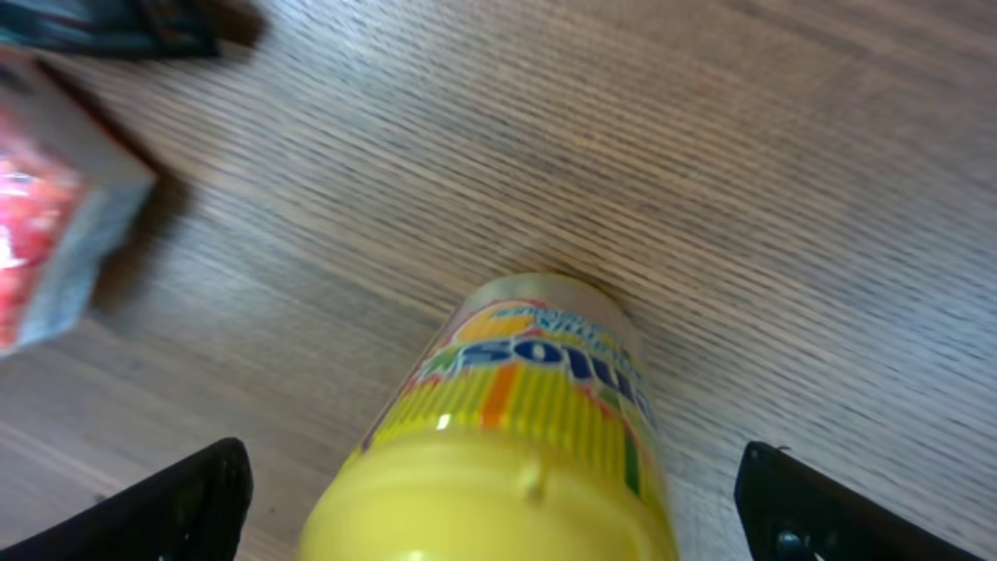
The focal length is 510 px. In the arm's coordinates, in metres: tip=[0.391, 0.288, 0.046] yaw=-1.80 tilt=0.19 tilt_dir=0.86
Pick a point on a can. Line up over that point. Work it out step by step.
Can: pixel (500, 469)
Spot straight below the gripper: (526, 337)
Gap right in the picture ≈ 0.005 m, after correcting for the viewing angle (in raw pixels, the point is left of the landing spot)
Gap up in the picture ≈ 0.021 m, after correcting for the viewing angle (in raw pixels, the point is below the landing spot)
Picture right, in the arm's axes = (cos(yaw), sin(yaw)) = (cos(-1.80), sin(-1.80)) = (-0.227, -0.974)
Picture up, in the arm's axes = (-sin(yaw), cos(yaw)) = (0.974, -0.227)
Move = gap right * picture right + gap up * picture up = 0.005 * (-0.227, -0.974) + 0.021 * (0.974, -0.227) = (0.019, -0.010) m
New position = tip + move = (0.391, 0.288) + (0.019, -0.010) = (0.410, 0.278) m
Distance to move = sqrt(0.019^2 + (-0.010)^2) = 0.021 m
Lined up before the move (within 0.02 m)? 0.021 >= 0.02, so no
